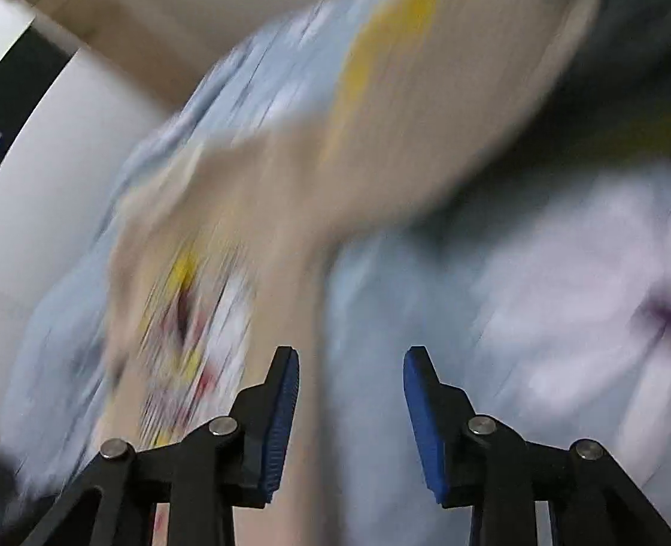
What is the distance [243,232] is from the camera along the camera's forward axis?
303mm

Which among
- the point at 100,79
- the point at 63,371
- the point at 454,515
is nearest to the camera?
the point at 454,515

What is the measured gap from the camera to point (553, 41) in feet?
0.466

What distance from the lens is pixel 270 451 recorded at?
78 millimetres

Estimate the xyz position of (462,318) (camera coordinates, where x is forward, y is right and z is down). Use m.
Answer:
(0.224, 0.081, 0.029)

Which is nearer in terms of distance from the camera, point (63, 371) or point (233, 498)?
point (233, 498)

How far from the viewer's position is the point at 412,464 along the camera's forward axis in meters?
0.167

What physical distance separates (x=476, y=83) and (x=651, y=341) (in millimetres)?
174

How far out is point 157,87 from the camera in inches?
100.09

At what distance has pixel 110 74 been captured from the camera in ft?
3.844

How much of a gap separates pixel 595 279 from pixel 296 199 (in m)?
0.217

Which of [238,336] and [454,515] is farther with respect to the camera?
[238,336]

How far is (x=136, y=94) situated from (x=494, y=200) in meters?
1.587

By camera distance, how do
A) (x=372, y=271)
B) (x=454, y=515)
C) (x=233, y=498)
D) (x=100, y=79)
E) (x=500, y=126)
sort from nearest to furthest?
(x=233, y=498) → (x=454, y=515) → (x=500, y=126) → (x=372, y=271) → (x=100, y=79)

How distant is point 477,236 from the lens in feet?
0.818

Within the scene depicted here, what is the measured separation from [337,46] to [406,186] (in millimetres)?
463

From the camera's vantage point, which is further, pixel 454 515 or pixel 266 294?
pixel 266 294

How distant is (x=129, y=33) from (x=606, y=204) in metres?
3.358

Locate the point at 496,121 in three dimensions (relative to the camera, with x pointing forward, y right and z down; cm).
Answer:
(17.7, 8.8, -8.3)

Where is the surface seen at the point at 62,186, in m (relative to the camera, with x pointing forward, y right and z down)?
(1.114, -1.061, -0.325)

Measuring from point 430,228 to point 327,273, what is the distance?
8.5cm

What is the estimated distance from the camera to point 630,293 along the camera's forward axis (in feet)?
0.537

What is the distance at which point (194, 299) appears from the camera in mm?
319
